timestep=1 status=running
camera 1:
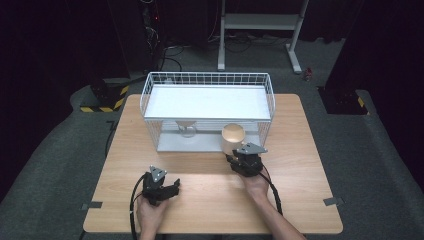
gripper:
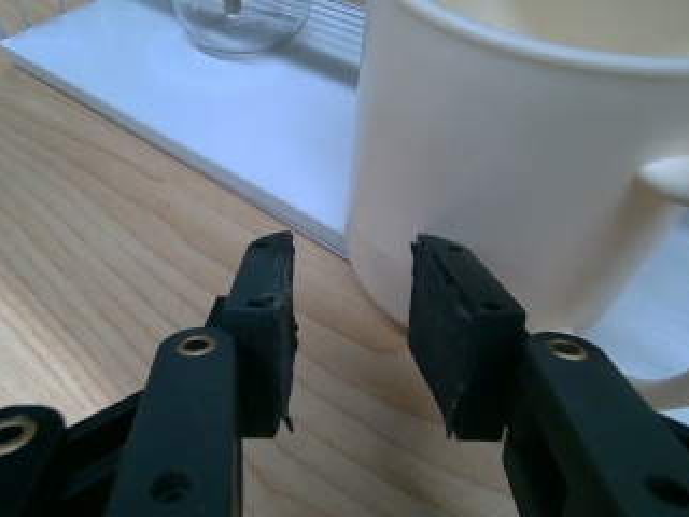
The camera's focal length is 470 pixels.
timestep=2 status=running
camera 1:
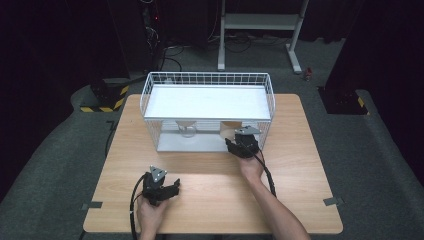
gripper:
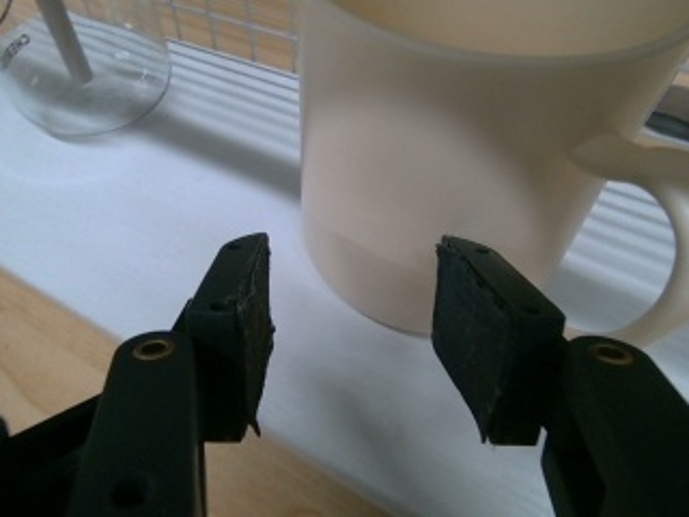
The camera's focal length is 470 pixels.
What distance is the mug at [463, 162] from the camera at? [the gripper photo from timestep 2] 0.101 m.
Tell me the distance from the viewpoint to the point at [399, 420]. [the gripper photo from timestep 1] 0.144 m.
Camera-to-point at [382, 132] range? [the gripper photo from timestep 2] 0.103 m.
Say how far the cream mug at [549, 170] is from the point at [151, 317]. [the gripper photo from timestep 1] 0.137 m.
